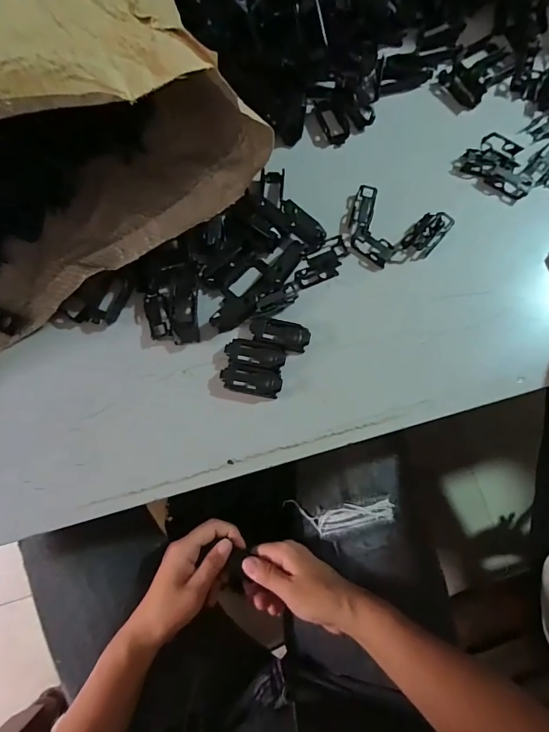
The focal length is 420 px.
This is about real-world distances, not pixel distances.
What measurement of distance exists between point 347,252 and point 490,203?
0.468 feet

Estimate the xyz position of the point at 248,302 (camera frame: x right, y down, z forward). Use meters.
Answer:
(-0.021, -0.053, 0.347)

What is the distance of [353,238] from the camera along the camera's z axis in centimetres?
37.2

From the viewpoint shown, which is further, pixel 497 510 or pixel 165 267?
pixel 497 510

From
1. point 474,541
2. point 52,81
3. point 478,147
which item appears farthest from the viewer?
point 474,541

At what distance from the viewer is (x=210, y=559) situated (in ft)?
1.34

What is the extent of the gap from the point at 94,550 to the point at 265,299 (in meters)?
0.33

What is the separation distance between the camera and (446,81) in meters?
0.41

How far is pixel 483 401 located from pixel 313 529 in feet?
0.72

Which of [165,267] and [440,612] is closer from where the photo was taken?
[165,267]

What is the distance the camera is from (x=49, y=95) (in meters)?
0.18

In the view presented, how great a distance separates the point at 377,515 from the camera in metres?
0.42

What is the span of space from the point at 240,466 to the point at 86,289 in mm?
200

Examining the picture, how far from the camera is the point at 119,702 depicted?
350mm

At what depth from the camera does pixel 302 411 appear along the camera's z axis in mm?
348

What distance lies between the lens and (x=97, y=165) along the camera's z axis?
36.7cm

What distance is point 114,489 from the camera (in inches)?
13.36

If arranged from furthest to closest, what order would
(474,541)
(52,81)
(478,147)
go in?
(474,541) > (478,147) > (52,81)

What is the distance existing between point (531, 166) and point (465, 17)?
18.1cm

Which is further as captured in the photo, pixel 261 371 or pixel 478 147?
pixel 478 147

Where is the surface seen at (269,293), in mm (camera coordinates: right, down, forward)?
(-4, -62, 355)

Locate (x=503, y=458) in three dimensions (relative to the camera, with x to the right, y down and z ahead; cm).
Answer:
(47.9, 19.4, 87.0)

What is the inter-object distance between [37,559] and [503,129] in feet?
2.10
